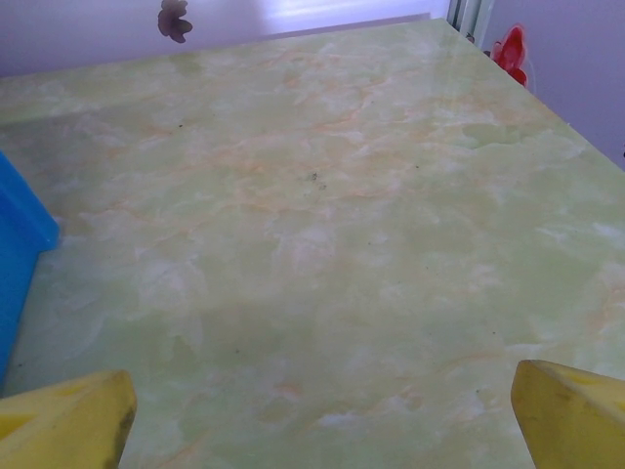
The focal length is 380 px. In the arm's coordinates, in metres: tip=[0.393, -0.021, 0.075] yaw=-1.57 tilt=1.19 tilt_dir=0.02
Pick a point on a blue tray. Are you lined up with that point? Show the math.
Blue tray: pixel (29, 232)
Spot straight below the gripper: (329, 452)
Error right in the image ≈ -0.151 m
Error up in the image ≈ 0.099 m
Image right, in the arm's axes = (cos(yaw), sin(yaw)) = (cos(-1.57), sin(-1.57)) = (0.001, -1.000)
Image up, in the arm's axes = (-sin(yaw), cos(yaw)) = (1.000, 0.001)
Move = error right × image right + error up × image up = -0.151 × (0.001, -1.000) + 0.099 × (1.000, 0.001) = (0.099, 0.151) m
Goal = tip + move = (0.393, -0.021) + (0.099, 0.151) = (0.492, 0.130) m
Length of the move = √(0.099² + 0.151²) = 0.181 m
Lined up (within 0.02 m)? 0.181 ≥ 0.02, so no
